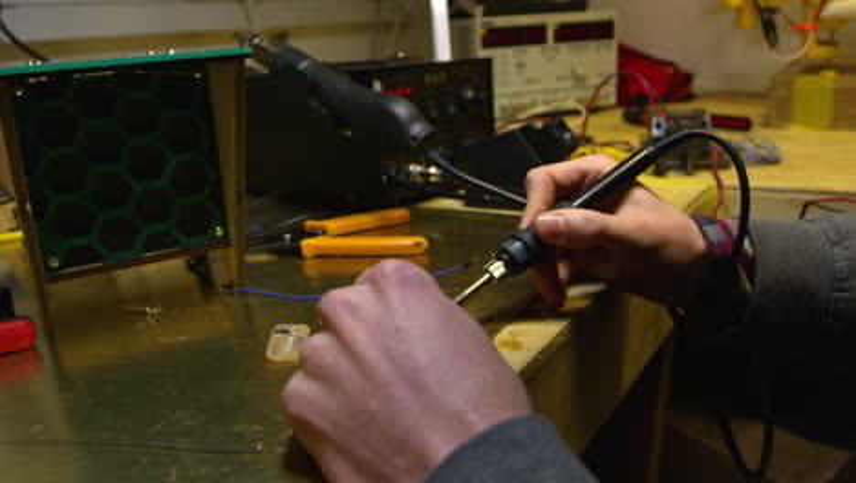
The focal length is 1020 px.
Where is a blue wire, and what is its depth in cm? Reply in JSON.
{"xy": [321, 297], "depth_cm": 71.2}
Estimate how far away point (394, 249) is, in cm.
78.5
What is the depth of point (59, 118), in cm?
68.0
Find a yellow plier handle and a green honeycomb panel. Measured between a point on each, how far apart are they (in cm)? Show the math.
Yellow plier handle: pixel (363, 246), depth ≈ 78.9 cm
Green honeycomb panel: pixel (119, 161), depth ≈ 70.8 cm
Offset across the image ≈ 17.4 cm
Depth offset = 78.9 - 70.8 = 8.1 cm
Straight-line distance = √(offset across the image² + depth offset²) = √(17.4² + 8.1²) = 19.2 cm
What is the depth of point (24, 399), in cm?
59.3
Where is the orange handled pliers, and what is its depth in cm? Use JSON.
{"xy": [352, 244], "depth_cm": 79.3}
